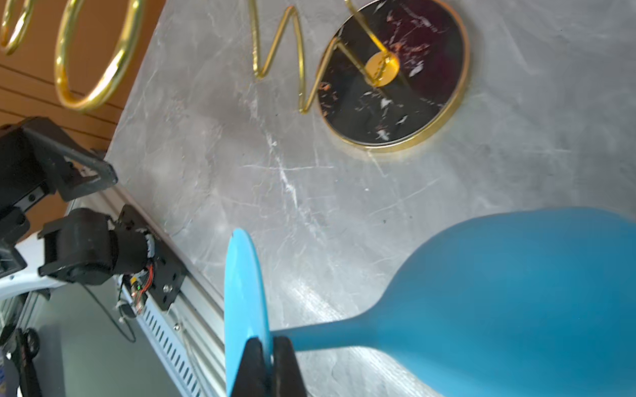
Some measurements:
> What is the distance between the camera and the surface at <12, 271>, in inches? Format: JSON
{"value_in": 6.8}
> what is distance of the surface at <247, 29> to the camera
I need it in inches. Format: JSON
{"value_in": 19.0}
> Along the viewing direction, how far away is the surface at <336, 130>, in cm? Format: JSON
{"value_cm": 36.8}
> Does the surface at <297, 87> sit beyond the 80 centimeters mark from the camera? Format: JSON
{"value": false}
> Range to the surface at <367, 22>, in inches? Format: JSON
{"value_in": 14.3}
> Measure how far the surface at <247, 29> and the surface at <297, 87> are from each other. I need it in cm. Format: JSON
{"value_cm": 14.3}
